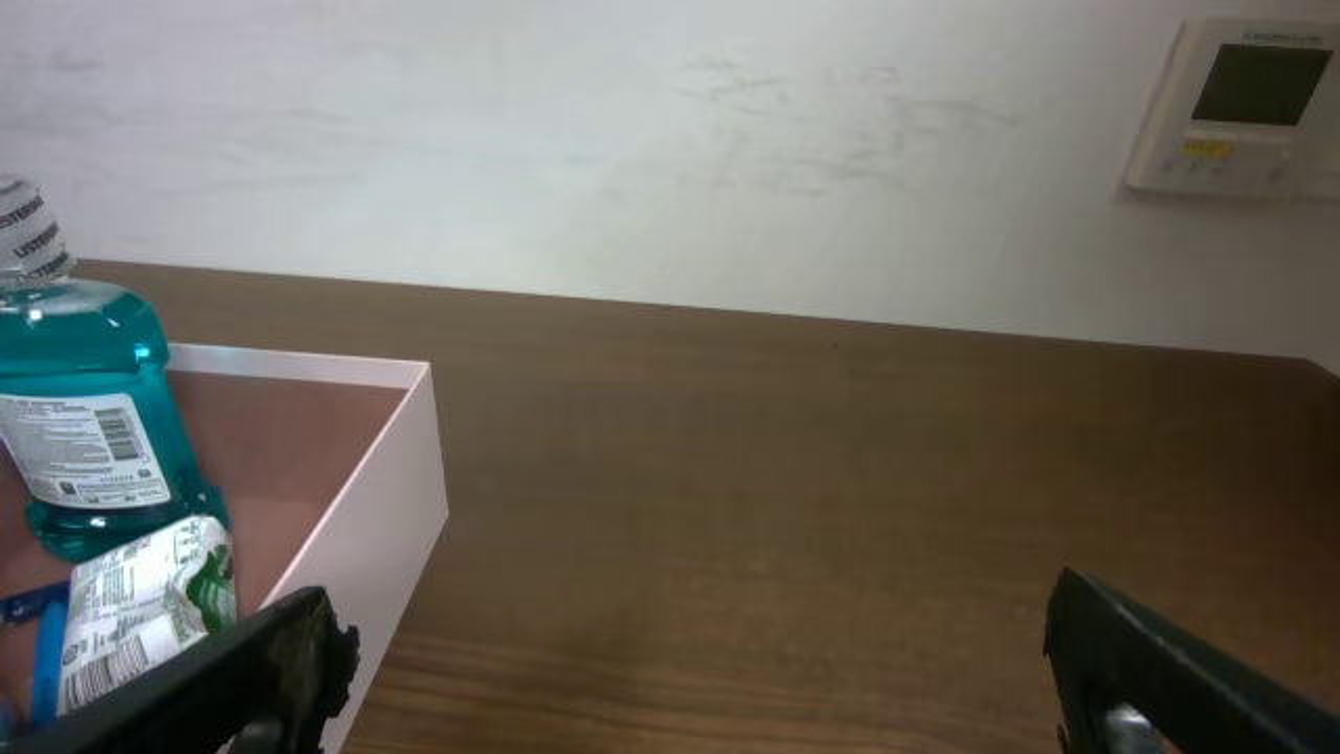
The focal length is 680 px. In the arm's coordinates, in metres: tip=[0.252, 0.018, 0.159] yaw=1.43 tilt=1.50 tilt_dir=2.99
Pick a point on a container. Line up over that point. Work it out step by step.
Container: pixel (390, 495)
Where the gripper would land: below the image
Gap right in the image ≈ -0.105 m
Gap up in the image ≈ 0.153 m
Image right, in the arm's axes = (cos(yaw), sin(yaw)) = (cos(1.43), sin(1.43)) = (0.140, 0.990)
Image up, in the arm's axes = (-sin(yaw), cos(yaw)) = (-0.990, 0.140)
Move = gap right * image right + gap up * image up = -0.105 * (0.140, 0.990) + 0.153 * (-0.990, 0.140) = (-0.166, -0.083) m
Goal = tip + move = (0.252, 0.018) + (-0.166, -0.083) = (0.086, -0.065) m
Length of the move = sqrt((-0.166)^2 + (-0.083)^2) = 0.186 m
Lined up before the move (within 0.02 m)? 0.186 >= 0.02, so no
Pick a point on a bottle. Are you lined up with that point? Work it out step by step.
Bottle: pixel (74, 398)
Where the gripper would land: below the image
Gap right in the image ≈ -0.228 m
Gap up in the image ≈ 0.159 m
Image right, in the arm's axes = (cos(yaw), sin(yaw)) = (cos(1.43), sin(1.43)) = (0.140, 0.990)
Image up, in the arm's axes = (-sin(yaw), cos(yaw)) = (-0.990, 0.140)
Move = gap right * image right + gap up * image up = -0.228 * (0.140, 0.990) + 0.159 * (-0.990, 0.140) = (-0.189, -0.203) m
Goal = tip + move = (0.252, 0.018) + (-0.189, -0.203) = (0.063, -0.185) m
Length of the move = sqrt((-0.189)^2 + (-0.203)^2) = 0.277 m
Lined up (within 0.02 m)? 0.277 >= 0.02, so no
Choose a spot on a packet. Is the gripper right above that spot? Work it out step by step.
Packet: pixel (139, 597)
Where the gripper would land: below the image
Gap right in the image ≈ -0.196 m
Gap up in the image ≈ 0.120 m
Image right, in the arm's axes = (cos(yaw), sin(yaw)) = (cos(1.43), sin(1.43)) = (0.140, 0.990)
Image up, in the arm's axes = (-sin(yaw), cos(yaw)) = (-0.990, 0.140)
Move = gap right * image right + gap up * image up = -0.196 * (0.140, 0.990) + 0.120 * (-0.990, 0.140) = (-0.146, -0.177) m
Goal = tip + move = (0.252, 0.018) + (-0.146, -0.177) = (0.106, -0.159) m
Length of the move = sqrt((-0.146)^2 + (-0.177)^2) = 0.229 m
Lined up (within 0.02 m)? 0.229 >= 0.02, so no
